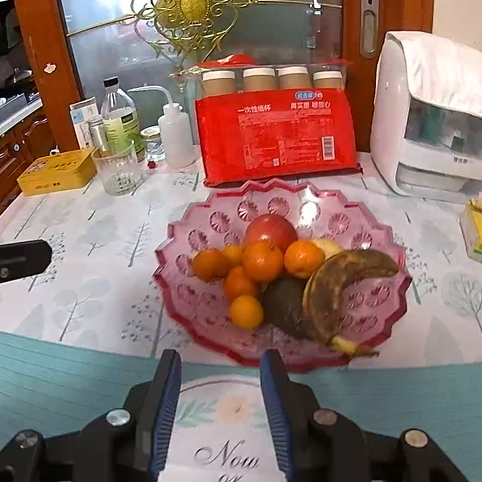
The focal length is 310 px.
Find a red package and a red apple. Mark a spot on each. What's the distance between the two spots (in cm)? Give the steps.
Red package: pixel (262, 135), depth ≈ 46.8 cm
Red apple: pixel (273, 229), depth ≈ 34.8 cm
Offset in the image plane ≈ 17.8 cm
Depth offset = 46.8 - 34.8 = 12.0 cm
Distance = sqrt(offset in the image plane^2 + depth offset^2) = sqrt(17.8^2 + 12.0^2) = 21.5 cm
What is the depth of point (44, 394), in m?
0.300
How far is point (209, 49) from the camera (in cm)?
51.8
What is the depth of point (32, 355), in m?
0.336
